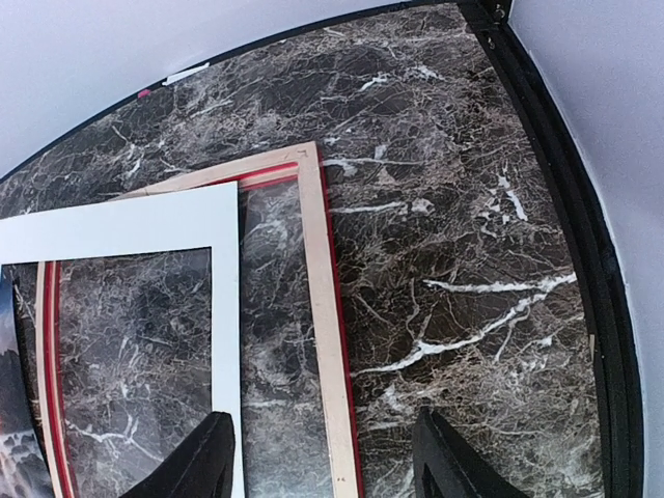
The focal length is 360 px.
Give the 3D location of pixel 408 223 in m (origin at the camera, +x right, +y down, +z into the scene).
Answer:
(0.062, -0.019, 0.254)

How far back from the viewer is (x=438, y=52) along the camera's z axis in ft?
0.93

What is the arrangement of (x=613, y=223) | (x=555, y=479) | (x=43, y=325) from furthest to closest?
(x=43, y=325)
(x=613, y=223)
(x=555, y=479)

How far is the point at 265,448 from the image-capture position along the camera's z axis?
23.8cm

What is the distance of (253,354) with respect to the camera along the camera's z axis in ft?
0.84

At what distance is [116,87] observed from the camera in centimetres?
36.5

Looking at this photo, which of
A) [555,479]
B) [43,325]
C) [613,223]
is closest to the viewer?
[555,479]

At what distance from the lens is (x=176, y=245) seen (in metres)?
0.29

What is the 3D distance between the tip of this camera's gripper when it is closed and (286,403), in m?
0.16

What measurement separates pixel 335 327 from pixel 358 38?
0.27m

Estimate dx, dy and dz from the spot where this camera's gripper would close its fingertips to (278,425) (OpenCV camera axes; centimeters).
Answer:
(-3.3, 7.8, 14.7)

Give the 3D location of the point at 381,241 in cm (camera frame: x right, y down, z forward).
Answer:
(4.3, -0.6, 25.6)

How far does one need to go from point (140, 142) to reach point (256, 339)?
249mm

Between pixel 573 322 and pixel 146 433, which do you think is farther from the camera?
pixel 146 433

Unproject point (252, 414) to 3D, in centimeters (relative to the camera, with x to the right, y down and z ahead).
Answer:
(-5.3, 12.5, 24.7)

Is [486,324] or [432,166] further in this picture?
[432,166]

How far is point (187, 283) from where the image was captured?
28.4cm

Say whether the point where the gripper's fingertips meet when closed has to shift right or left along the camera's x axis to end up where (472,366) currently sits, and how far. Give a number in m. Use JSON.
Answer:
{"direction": "right", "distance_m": 0.103}

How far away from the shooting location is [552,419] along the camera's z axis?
0.645ft

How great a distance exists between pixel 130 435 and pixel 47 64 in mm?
417

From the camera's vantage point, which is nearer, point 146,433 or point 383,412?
point 383,412

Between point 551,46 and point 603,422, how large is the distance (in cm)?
34.1

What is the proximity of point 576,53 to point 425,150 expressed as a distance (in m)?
0.18

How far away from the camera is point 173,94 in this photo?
0.34 m

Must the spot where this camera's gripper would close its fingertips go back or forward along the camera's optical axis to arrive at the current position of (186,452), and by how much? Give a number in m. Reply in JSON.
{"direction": "back", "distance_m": 0.024}

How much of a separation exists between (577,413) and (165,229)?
0.37 meters

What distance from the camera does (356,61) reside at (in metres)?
0.30
